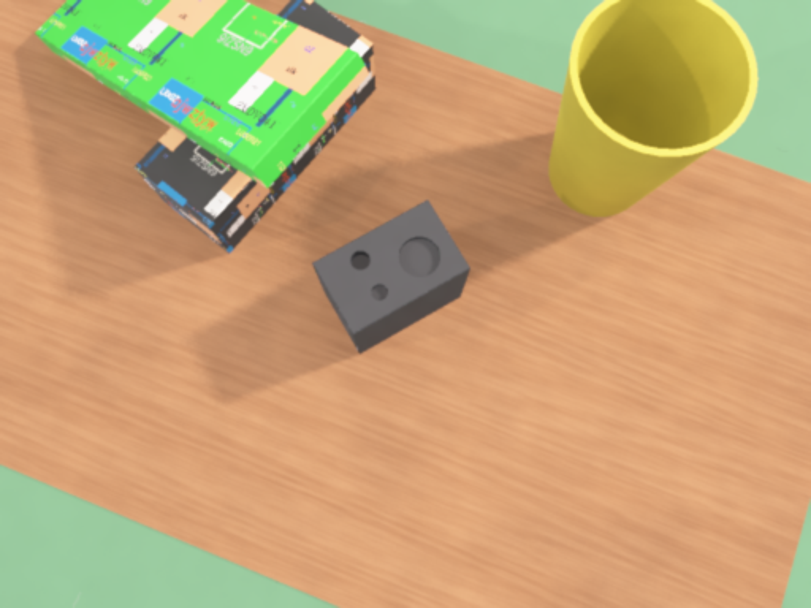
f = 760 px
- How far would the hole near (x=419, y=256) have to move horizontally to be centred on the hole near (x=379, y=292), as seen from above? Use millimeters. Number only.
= 25
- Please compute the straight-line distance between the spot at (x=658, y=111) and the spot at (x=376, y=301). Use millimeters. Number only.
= 178
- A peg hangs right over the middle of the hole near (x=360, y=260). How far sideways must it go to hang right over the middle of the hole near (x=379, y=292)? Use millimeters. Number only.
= 18
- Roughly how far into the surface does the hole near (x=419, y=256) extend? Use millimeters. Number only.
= 3
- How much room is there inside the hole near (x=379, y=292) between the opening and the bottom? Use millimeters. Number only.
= 3
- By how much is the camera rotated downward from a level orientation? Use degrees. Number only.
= 77
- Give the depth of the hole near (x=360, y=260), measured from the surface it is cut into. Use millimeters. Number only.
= 7
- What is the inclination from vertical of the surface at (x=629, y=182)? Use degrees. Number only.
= 6
